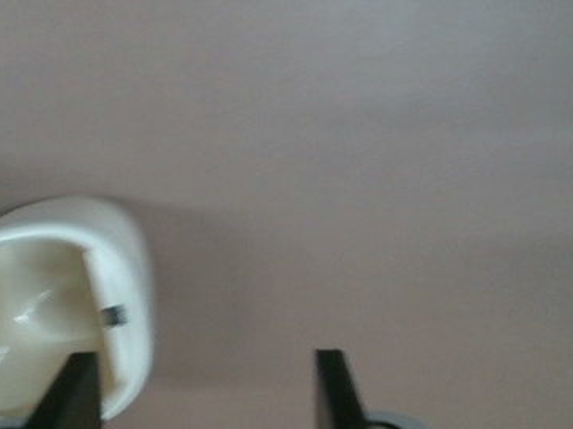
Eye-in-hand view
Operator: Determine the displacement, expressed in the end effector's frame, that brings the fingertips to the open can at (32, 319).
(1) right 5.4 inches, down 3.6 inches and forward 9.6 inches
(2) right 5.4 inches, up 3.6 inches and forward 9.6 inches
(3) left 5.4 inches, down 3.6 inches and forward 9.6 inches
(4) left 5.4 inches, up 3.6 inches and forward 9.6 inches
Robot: (3) left 5.4 inches, down 3.6 inches and forward 9.6 inches
